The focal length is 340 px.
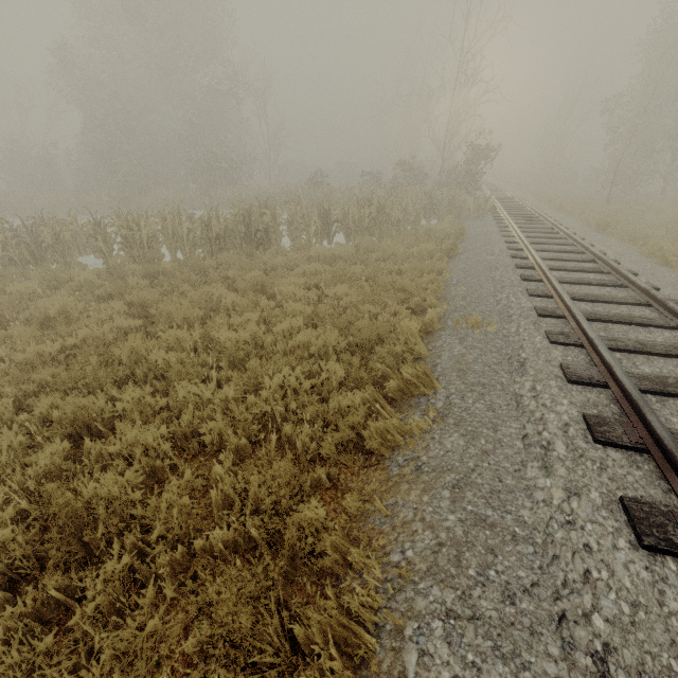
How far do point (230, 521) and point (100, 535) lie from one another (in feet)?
3.37

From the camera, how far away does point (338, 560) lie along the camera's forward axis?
267cm

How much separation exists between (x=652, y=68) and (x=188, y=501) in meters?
28.4

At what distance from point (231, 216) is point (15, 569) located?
11.5 metres

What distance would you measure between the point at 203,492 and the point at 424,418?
256cm

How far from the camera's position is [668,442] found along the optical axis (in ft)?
9.43

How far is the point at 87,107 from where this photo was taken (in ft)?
83.9

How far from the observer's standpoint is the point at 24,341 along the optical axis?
18.9ft

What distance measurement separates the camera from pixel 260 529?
2768mm

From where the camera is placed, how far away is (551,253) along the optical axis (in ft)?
31.7

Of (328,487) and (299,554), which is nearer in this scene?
(299,554)

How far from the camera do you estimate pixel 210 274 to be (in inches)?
366

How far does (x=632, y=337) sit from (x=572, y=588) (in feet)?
14.3

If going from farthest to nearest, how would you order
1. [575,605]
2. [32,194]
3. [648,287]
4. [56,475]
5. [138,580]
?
[32,194] → [648,287] → [56,475] → [138,580] → [575,605]

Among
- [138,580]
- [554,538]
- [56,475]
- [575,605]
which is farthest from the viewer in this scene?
[56,475]

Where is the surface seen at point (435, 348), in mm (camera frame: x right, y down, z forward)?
(1578, 147, 5520)

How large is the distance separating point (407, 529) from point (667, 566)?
5.54ft

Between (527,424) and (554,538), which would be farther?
(527,424)

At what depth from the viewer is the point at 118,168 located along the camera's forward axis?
1039 inches

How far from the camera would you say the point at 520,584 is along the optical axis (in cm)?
228

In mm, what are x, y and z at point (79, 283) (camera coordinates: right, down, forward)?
(-6948, -1492, 9094)

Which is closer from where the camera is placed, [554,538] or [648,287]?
[554,538]
